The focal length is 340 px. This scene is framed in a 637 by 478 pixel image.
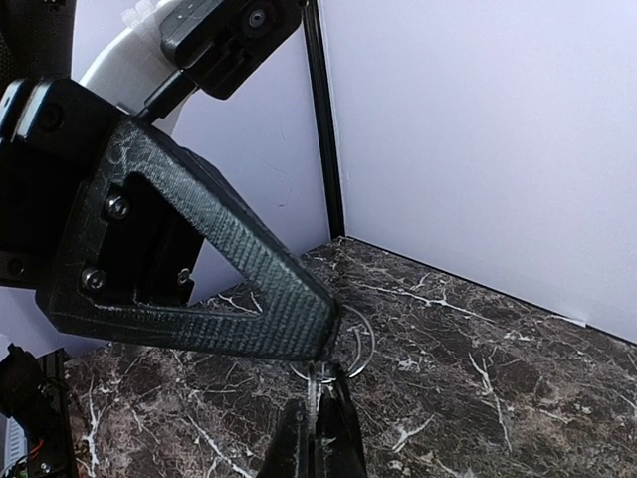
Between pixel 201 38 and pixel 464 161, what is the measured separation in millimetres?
573

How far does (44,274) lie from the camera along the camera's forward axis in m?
0.08

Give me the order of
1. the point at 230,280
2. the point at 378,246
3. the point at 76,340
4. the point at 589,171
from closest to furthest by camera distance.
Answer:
the point at 589,171
the point at 76,340
the point at 230,280
the point at 378,246

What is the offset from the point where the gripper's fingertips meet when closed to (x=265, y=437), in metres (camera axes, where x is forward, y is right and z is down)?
(0.268, -0.053, 0.186)

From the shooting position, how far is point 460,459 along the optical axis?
0.29 meters

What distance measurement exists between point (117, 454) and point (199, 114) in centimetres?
60.5

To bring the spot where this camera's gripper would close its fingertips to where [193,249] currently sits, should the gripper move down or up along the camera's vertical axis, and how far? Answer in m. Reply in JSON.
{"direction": "up", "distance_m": 0.049}

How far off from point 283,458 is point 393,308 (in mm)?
532

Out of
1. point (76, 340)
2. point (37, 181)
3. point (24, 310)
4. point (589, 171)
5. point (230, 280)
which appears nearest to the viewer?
point (37, 181)

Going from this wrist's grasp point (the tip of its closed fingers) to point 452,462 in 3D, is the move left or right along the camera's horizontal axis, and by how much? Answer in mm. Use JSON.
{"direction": "right", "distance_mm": 154}

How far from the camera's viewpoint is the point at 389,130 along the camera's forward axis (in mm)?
681

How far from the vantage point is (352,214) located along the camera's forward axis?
865 mm

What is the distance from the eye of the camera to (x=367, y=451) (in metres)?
0.33

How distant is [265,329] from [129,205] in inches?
1.98

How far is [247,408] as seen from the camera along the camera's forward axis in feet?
1.33

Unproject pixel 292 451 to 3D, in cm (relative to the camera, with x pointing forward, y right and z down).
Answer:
(6.5, -0.4, 4.7)

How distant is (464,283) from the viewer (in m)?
0.60

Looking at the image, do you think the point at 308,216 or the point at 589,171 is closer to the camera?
the point at 589,171

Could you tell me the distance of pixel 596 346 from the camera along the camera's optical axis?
376mm

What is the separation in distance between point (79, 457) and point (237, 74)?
49.6 centimetres

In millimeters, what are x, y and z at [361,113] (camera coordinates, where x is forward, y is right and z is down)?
(722, 118, -283)

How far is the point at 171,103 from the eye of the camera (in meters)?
0.11

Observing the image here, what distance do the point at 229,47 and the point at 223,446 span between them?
40.9cm

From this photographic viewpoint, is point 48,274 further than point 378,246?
No

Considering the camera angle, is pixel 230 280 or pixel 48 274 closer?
pixel 48 274

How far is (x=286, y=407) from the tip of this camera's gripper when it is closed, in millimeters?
353

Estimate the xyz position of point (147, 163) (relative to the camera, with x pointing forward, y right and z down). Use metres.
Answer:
(0.080, -0.041, -0.020)
